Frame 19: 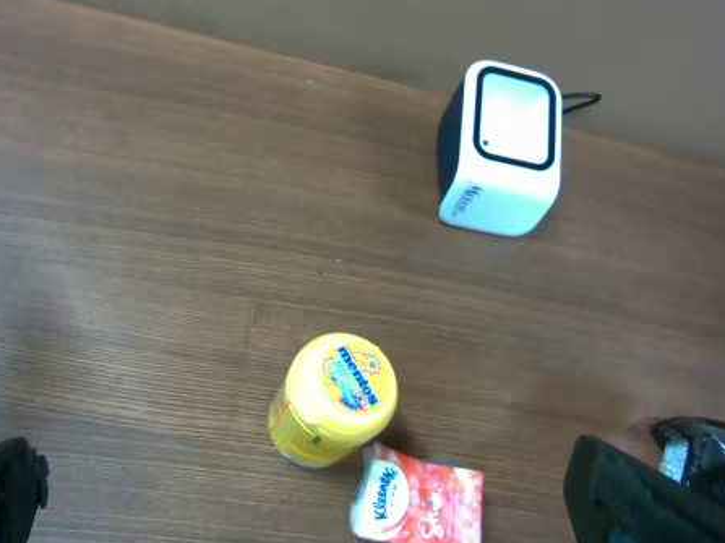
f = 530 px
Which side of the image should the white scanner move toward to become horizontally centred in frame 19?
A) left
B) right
A
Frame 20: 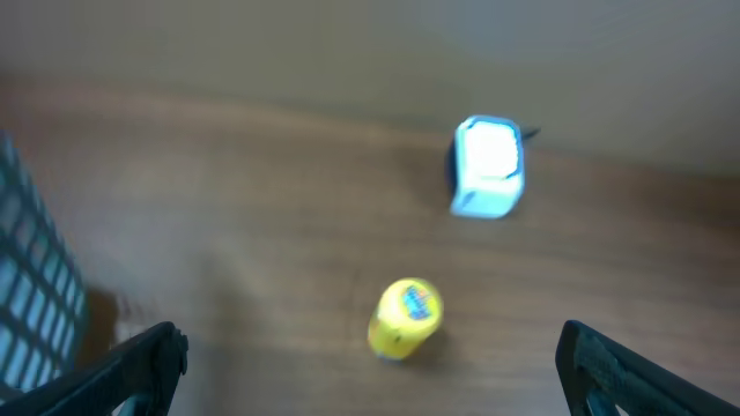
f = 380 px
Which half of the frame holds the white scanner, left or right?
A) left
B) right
B
